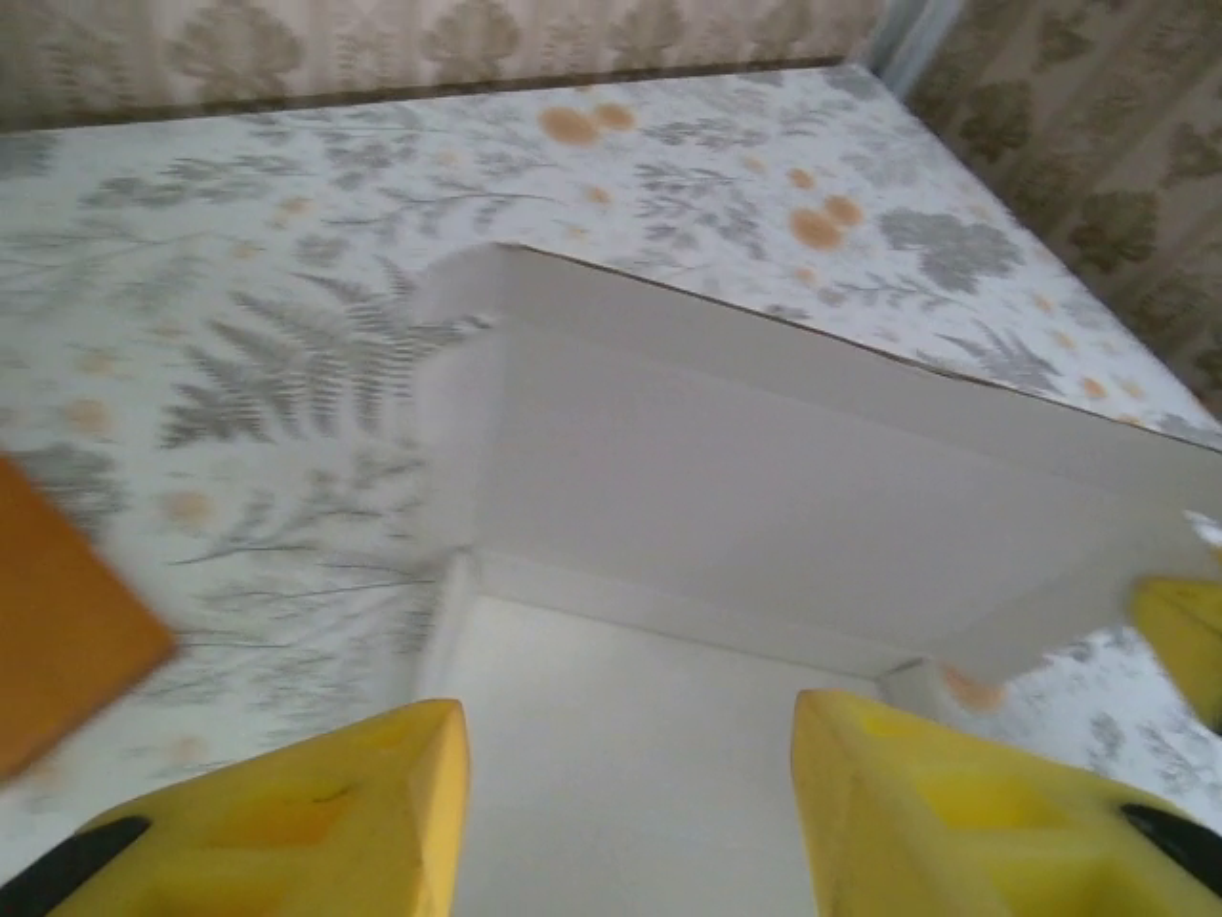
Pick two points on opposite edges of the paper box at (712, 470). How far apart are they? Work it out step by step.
Real size ≈ 29.0 cm
Edges: (416, 399), (1144, 574)
Apparent size = √((1144 - 416)² + (574 - 399)²) = 749 px
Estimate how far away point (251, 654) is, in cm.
26.9
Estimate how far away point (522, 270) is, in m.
0.162
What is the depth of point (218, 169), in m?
0.387
